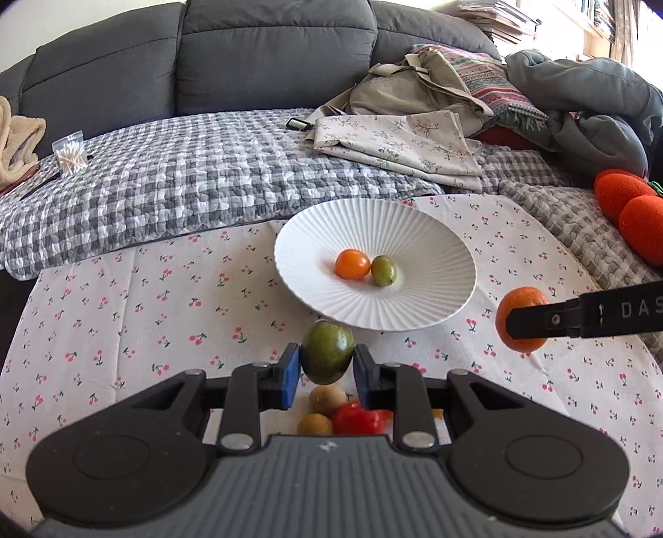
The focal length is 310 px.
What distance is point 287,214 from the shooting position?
419 mm

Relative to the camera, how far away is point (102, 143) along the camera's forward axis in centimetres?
57.4

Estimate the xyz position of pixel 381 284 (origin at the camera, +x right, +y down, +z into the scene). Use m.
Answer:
(0.057, 0.006, 0.327)

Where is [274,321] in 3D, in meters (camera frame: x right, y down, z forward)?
(-0.051, 0.041, 0.295)

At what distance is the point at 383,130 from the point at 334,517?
0.653m

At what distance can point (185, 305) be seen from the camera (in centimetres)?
30.3

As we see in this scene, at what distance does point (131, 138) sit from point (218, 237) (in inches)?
18.90

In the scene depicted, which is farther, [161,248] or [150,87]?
[150,87]

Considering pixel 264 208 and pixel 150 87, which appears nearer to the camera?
pixel 264 208

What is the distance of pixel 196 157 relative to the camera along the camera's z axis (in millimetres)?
433

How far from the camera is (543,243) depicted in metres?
0.393

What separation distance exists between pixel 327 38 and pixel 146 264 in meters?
0.801

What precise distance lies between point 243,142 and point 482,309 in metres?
0.466

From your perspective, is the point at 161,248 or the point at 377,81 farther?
the point at 377,81

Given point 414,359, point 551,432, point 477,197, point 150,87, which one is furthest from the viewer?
point 150,87

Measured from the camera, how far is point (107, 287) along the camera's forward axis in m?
0.313

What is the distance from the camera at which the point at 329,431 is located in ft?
0.661

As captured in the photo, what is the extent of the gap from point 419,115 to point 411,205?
0.970 ft

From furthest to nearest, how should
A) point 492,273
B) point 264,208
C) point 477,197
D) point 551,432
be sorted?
point 477,197
point 264,208
point 492,273
point 551,432

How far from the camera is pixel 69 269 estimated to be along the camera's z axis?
32.8 centimetres

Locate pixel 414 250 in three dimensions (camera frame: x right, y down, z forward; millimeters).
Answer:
(105, -34, 364)

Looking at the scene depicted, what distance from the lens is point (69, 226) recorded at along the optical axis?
1.094ft

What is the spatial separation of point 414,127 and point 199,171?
444 mm
